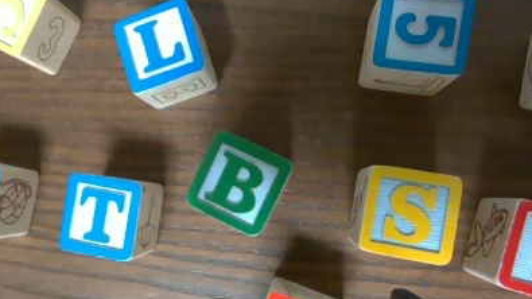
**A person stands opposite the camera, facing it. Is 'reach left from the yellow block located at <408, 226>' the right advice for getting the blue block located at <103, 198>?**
no

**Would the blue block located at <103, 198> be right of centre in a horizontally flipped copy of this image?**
yes

